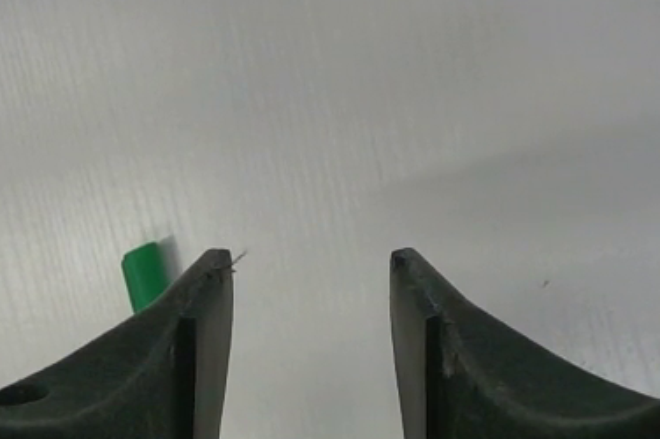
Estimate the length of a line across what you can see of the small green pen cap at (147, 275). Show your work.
True span ≈ 1.4 cm
Edge pixels: (125, 282), (167, 270)
Apparent span = √((167 - 125)² + (282 - 270)²) = 44 px
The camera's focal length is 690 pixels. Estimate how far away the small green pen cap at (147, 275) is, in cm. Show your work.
Depth = focal length × true span / apparent span = 690 × 1.4 / 44 = 22.0 cm
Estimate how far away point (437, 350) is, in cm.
9.1
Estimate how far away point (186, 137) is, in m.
0.224
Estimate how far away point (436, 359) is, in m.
0.090
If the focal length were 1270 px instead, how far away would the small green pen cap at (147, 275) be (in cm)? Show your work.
Depth = focal length × true span / apparent span = 1270 × 1.4 / 44 = 40.4 cm
